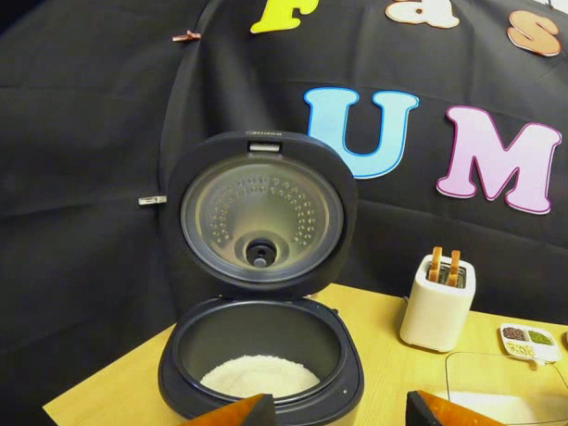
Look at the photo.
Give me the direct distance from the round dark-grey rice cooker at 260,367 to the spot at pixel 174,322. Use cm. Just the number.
79.4
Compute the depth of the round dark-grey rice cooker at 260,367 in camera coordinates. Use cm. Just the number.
37.3
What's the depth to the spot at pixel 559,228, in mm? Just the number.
566
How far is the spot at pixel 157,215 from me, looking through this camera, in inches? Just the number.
38.7
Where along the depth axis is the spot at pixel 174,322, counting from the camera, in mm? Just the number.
1027
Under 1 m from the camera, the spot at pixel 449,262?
Yep
